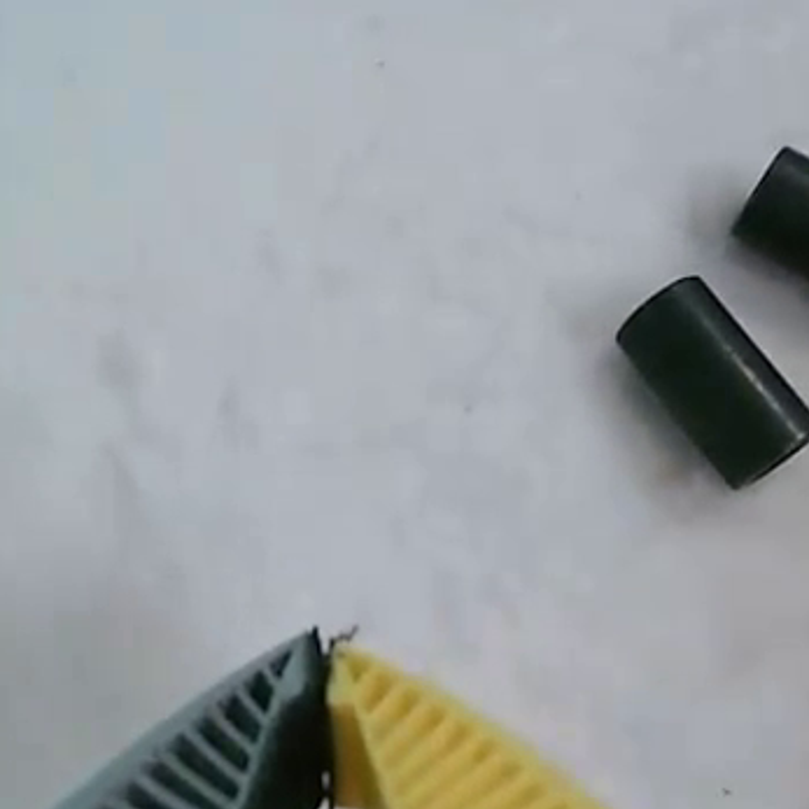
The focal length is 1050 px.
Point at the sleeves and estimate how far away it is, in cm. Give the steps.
Location: (716, 381)
Edges: (648, 302), (780, 462)
Span in pixels = sqrt((780 - 648)^2 + (462 - 302)^2) = 207 px
Real span ≈ 3.6 cm
Distance from the camera = focal length * real span / span in pixels = 1050 * 3.6 / 207 = 18.3 cm
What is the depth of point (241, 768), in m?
0.107
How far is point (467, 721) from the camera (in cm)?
11.3
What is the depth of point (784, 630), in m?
0.172
